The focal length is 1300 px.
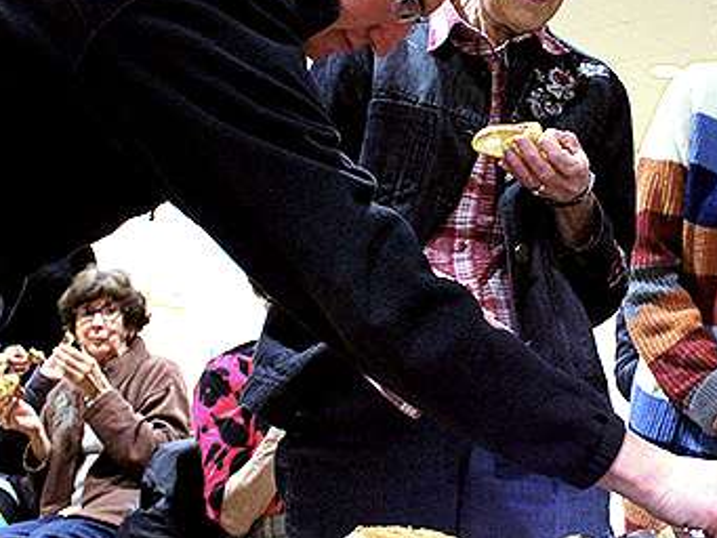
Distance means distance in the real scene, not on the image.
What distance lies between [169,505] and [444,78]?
125 centimetres

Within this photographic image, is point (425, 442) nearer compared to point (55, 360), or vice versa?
point (425, 442)

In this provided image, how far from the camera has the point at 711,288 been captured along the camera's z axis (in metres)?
1.50

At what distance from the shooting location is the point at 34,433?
11.6ft

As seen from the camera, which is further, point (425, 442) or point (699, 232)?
point (699, 232)

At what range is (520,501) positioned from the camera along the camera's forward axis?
1262 mm

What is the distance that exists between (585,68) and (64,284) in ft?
9.02

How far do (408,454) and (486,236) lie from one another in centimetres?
25

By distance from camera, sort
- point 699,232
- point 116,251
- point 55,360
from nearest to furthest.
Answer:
point 699,232 → point 55,360 → point 116,251

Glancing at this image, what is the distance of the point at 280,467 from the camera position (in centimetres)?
134

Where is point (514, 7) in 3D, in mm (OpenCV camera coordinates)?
(168, -283, 1390)

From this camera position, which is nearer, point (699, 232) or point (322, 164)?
point (322, 164)

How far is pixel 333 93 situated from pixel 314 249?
51 centimetres

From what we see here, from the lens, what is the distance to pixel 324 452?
126cm

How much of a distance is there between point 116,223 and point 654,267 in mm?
703

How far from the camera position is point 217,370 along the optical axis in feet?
7.35

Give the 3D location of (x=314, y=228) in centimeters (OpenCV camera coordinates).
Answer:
(-3, -3, 86)

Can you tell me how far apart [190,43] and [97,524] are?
2.49 m

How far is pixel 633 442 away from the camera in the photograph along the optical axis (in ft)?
2.97

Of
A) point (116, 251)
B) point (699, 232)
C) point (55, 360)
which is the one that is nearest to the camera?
point (699, 232)

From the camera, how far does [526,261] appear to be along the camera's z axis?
1347 mm

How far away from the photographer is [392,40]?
1156 millimetres

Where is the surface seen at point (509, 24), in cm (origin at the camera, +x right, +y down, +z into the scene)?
(16, -27, 140)
